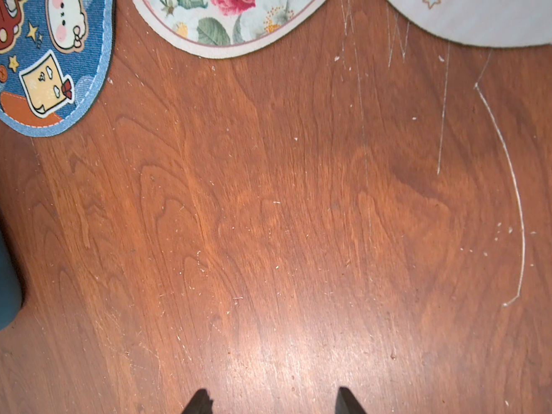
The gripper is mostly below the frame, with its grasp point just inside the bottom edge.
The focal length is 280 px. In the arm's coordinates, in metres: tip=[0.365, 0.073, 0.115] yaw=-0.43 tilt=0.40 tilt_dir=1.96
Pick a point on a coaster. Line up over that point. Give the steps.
Coaster: at (36, 47)
Going straight down, the gripper lands at: (323, 296)
Gap right in the image: about -0.235 m
Gap up in the image: about 0.169 m
Image right, in the arm's axes = (cos(yaw), sin(yaw)) = (cos(-0.43), sin(-0.43)) = (0.909, -0.417)
Image up, in the arm's axes = (-sin(yaw), cos(yaw)) = (0.417, 0.909)
Move = gap right * image right + gap up * image up = -0.235 * (0.909, -0.417) + 0.169 * (0.417, 0.909) = (-0.143, 0.252) m
Goal = tip + move = (0.365, 0.073) + (-0.143, 0.252) = (0.222, 0.325) m
Distance to move = sqrt((-0.143)^2 + 0.252^2) = 0.290 m
Lined up before the move (within 0.02 m)? 0.290 >= 0.02, so no
